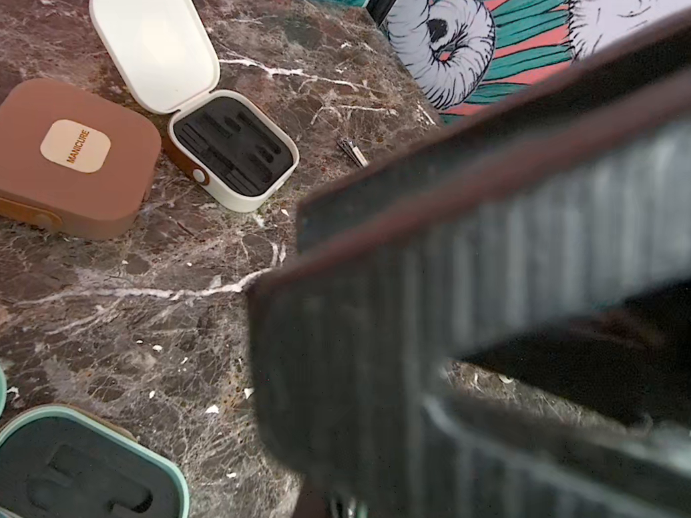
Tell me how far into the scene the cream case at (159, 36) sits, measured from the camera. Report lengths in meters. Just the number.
0.381
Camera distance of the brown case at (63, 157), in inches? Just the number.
12.3
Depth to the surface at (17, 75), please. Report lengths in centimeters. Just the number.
35.2
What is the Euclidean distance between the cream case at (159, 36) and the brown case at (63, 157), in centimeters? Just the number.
14.0
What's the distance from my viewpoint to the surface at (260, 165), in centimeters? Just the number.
42.9
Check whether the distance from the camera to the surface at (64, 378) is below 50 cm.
Yes.
